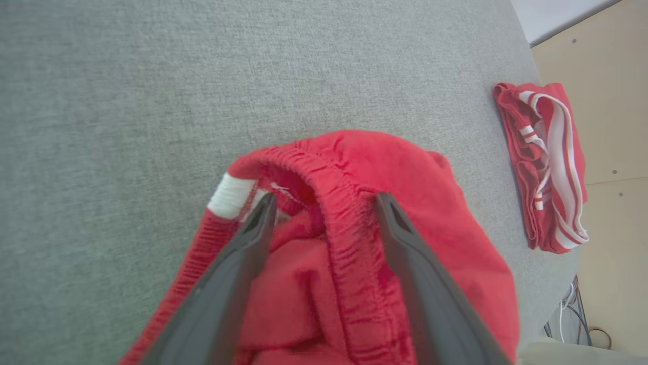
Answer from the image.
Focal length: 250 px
Input: Depth reading at the point at (521,103) (inches)?
Output: 8.7 inches
Input: depth from camera for the point at (314,129)
Answer in inches.
Output: 5.5 inches
Input: How much more distant from the viewpoint is the point at (267,119) than the point at (74,160) (inches)?
Output: 1.5 inches
Input: i need the depth for the point at (555,174)
Answer in inches.
Output: 8.7 inches
Input: Find the depth of the point at (426,138). Answer in inches.
Output: 7.3 inches
